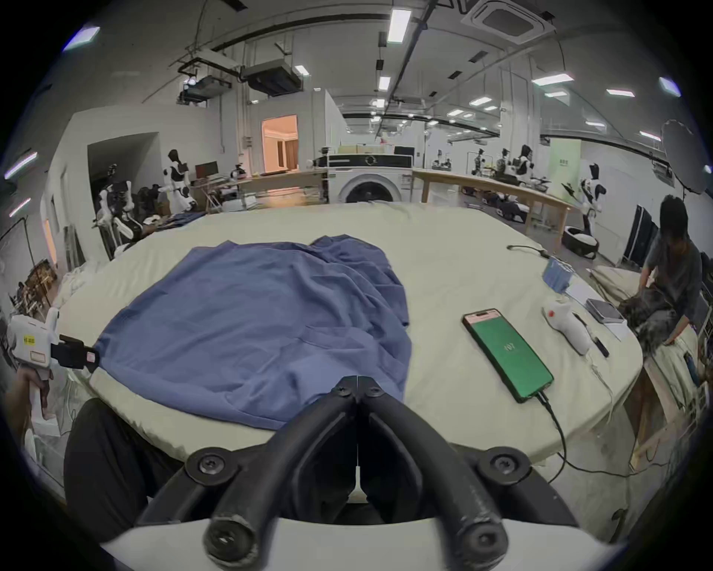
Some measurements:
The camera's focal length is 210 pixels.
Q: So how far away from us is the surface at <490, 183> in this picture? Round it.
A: 1.2 meters
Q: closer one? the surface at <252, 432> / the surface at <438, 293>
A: the surface at <252, 432>
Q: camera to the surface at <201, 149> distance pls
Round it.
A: 3.7 meters
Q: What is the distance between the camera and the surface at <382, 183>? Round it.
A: 1.4 meters
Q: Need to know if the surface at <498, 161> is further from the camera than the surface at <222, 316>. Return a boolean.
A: true
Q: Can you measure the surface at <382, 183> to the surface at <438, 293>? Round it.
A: 1.2 meters
